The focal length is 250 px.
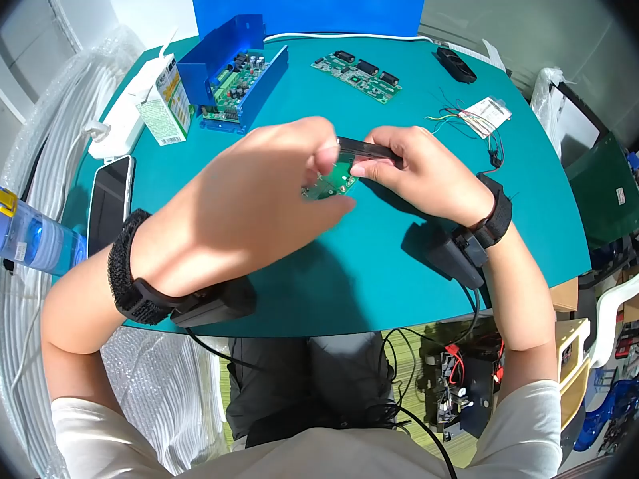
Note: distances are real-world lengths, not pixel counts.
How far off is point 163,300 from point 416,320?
8.90 inches

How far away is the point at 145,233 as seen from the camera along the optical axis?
0.10 meters

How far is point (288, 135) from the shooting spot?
0.399 ft

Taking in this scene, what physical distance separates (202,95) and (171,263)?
22.9 cm

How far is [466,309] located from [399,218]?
13.4 centimetres

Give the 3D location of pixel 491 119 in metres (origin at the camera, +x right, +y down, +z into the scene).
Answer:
(0.325, -0.223, 0.336)

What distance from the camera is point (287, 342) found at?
0.46 meters

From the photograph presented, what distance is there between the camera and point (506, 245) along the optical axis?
0.19m

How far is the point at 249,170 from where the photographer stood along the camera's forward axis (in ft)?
0.36

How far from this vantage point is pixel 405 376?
2.965ft

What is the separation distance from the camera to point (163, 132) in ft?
0.80

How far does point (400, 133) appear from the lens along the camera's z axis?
0.19m

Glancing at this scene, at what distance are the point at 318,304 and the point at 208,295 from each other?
0.12 m

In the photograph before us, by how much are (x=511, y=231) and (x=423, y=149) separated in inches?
4.88

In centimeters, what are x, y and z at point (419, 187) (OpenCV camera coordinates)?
(8.8, -4.5, 19.9)

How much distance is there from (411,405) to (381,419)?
2.194 feet

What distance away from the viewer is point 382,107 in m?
0.31

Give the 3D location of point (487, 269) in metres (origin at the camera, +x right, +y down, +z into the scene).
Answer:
(0.181, 0.033, 0.220)
